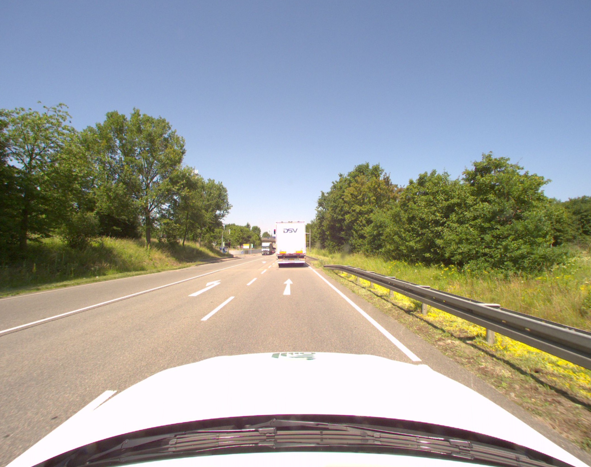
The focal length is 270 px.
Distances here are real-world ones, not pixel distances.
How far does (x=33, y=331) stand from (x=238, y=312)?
392cm

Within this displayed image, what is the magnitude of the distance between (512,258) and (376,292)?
433cm

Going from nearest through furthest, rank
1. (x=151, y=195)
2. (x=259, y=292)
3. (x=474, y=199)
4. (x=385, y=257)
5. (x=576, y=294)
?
(x=576, y=294) → (x=259, y=292) → (x=474, y=199) → (x=385, y=257) → (x=151, y=195)

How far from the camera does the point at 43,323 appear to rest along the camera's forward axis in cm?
556

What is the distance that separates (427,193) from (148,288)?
15.2 m

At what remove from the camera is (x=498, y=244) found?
9.41 metres

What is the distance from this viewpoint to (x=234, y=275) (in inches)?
640

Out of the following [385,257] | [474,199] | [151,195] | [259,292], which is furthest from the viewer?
[151,195]

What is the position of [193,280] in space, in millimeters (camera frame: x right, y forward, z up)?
(-5172, 13541, -2396)

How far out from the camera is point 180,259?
105ft

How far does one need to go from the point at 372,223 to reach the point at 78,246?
22821mm

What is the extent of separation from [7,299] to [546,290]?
15.6 metres

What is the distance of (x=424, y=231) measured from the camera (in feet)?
43.7

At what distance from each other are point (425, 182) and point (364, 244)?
1230 centimetres

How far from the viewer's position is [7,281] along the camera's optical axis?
38.9 ft

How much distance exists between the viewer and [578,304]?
5.57 meters

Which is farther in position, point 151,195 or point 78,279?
point 151,195

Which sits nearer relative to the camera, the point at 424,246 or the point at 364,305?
the point at 364,305

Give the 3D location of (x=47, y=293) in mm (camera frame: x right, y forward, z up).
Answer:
(-9178, 9699, -2194)

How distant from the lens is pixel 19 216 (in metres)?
13.7

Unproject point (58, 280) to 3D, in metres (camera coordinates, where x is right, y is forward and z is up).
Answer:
(-11.95, 13.24, -2.36)

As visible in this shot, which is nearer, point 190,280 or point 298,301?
point 298,301

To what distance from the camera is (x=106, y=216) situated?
35791 millimetres
